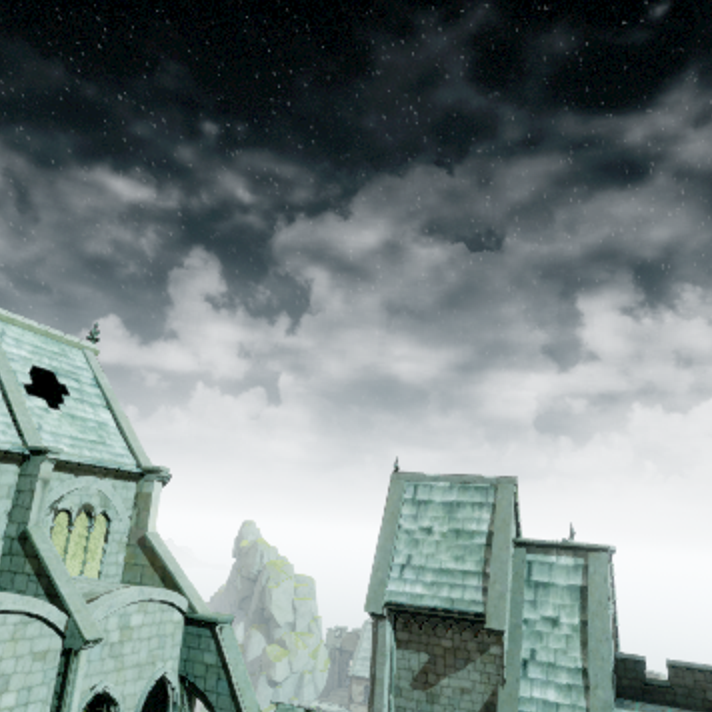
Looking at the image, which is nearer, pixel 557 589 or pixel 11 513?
pixel 11 513

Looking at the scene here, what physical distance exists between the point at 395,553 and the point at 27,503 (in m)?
14.6

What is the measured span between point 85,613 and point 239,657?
660 cm

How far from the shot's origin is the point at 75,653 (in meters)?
18.5

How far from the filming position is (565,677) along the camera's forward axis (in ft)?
78.8

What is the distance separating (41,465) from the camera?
828 inches

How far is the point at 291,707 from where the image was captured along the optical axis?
22.2 metres

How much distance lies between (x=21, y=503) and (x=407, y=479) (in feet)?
52.3

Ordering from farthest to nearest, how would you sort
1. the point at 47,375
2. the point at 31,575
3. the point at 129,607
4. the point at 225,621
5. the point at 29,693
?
the point at 47,375 → the point at 225,621 → the point at 129,607 → the point at 31,575 → the point at 29,693

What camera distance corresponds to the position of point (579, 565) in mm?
26272

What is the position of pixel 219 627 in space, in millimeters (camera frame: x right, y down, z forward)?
(-4992, 9701, 23358)

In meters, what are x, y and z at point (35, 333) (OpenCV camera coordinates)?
(-14.10, -1.01, 27.32)

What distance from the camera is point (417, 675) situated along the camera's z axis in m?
25.6

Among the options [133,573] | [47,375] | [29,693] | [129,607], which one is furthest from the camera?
[47,375]

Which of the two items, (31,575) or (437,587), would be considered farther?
(437,587)

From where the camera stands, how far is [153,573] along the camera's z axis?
25.1 m

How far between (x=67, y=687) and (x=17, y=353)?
12.9 m

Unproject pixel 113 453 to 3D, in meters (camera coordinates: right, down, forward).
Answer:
(-9.96, 3.93, 25.87)

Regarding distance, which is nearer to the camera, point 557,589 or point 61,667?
point 61,667

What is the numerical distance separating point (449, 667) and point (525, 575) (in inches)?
184

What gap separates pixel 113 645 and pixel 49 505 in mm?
5325

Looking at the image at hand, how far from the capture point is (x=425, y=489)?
29035 mm

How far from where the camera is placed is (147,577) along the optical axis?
989 inches
